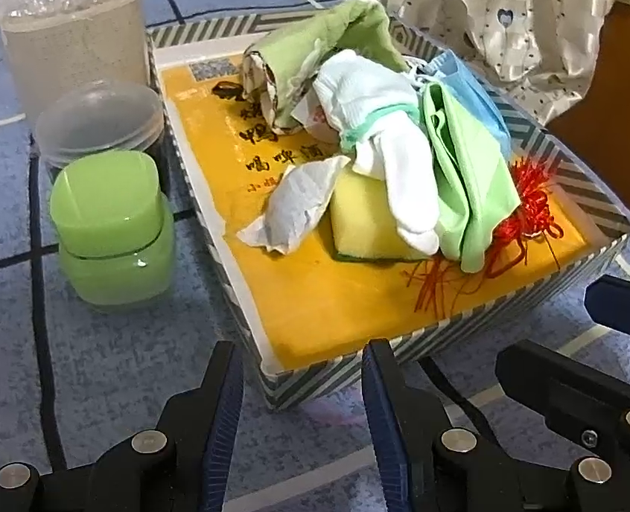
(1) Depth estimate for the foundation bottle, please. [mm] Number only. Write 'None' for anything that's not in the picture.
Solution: None
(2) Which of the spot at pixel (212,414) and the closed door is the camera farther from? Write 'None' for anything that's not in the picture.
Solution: None
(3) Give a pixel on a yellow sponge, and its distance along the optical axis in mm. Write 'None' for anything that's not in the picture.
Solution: (367,214), 220 millimetres
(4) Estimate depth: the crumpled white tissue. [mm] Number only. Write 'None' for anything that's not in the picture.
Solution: 220
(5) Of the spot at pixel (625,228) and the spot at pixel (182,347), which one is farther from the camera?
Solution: spot at pixel (625,228)
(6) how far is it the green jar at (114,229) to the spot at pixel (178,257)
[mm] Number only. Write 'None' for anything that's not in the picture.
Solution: 64
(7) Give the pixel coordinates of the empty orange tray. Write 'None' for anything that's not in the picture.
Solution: None
